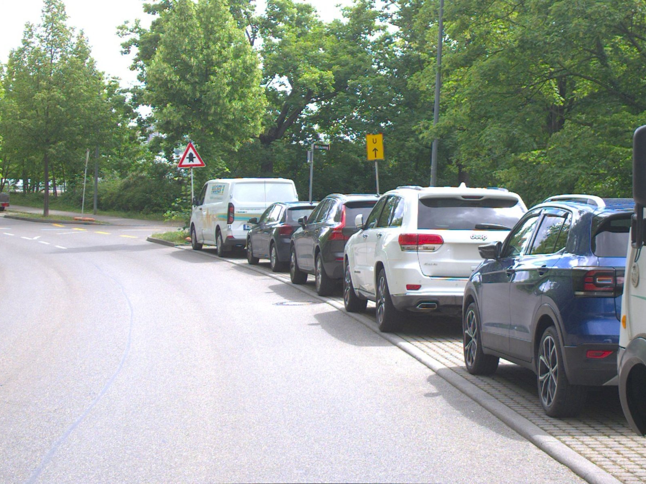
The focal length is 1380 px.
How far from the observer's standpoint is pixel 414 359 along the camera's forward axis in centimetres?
1420

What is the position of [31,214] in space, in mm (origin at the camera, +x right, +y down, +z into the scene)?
(-12811, -1201, 60773)

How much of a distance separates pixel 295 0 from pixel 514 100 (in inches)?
1273

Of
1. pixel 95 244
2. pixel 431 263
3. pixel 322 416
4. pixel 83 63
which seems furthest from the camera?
pixel 83 63

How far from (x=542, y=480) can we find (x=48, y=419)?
4.24 meters

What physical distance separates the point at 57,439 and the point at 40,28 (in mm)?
51898

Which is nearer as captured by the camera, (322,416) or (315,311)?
(322,416)

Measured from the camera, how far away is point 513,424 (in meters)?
9.84

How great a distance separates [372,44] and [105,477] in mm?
57549

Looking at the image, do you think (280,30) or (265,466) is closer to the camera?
(265,466)

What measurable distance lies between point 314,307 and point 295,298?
1.89m

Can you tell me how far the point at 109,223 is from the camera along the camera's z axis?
55.6 meters

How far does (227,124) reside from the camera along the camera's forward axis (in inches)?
1622

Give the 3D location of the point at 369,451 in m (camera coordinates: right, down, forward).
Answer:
(0.29, 1.33, 8.79)

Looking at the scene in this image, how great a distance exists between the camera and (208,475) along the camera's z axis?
816cm

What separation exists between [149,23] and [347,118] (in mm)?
10915

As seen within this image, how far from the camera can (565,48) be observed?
24711mm

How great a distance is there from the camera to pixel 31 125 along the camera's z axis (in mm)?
57126

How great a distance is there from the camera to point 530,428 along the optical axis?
9.46 metres

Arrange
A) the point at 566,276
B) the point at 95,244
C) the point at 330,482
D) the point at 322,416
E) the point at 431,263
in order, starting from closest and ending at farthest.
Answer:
1. the point at 330,482
2. the point at 566,276
3. the point at 322,416
4. the point at 431,263
5. the point at 95,244

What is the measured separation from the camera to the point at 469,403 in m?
11.1

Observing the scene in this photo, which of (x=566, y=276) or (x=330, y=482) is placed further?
(x=566, y=276)

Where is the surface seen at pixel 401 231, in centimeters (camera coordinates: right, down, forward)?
(94, -12, 1645)
